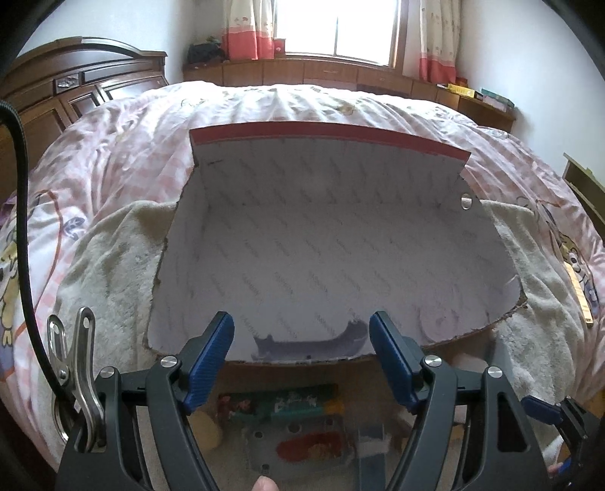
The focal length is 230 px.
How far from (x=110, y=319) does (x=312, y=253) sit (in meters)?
0.189

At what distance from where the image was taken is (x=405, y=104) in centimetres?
93.9

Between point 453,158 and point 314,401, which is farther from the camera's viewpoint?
point 453,158

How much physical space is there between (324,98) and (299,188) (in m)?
0.390

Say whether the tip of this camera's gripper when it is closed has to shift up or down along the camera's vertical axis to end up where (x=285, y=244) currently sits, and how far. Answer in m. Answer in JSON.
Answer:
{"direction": "up", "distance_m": 0.044}

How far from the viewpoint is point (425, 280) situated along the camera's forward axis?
7.44 inches

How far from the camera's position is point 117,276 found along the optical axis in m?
0.166

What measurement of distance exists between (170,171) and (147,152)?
149 millimetres

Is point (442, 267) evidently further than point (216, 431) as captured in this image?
Yes

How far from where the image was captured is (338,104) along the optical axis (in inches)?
16.73

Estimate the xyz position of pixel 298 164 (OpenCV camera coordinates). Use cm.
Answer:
(-0.4, -7.8, 19.3)

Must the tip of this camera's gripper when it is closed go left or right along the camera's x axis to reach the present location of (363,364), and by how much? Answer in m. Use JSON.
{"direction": "right", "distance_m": 0.042}

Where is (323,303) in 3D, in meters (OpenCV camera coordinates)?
(0.015, 0.037, 0.173)

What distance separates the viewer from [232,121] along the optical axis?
1.217ft

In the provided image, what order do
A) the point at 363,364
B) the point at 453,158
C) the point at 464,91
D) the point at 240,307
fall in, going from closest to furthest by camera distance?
the point at 363,364 < the point at 240,307 < the point at 453,158 < the point at 464,91

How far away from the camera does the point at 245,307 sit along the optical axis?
16.7 centimetres

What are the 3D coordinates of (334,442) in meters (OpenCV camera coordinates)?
(0.019, 0.112, 0.104)

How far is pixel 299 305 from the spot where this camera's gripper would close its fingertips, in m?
0.040

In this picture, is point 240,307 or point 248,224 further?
point 248,224

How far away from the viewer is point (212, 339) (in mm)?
86

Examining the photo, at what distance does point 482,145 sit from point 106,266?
773 mm

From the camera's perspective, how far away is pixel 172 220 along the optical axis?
145mm

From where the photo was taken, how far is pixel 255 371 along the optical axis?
5.45 inches

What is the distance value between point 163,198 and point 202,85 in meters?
1.005

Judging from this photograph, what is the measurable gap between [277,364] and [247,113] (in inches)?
17.92

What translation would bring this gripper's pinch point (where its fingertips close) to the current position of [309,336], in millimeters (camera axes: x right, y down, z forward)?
(5, 23, 26)

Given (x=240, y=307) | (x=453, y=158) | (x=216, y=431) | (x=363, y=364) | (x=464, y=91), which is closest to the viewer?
(x=216, y=431)
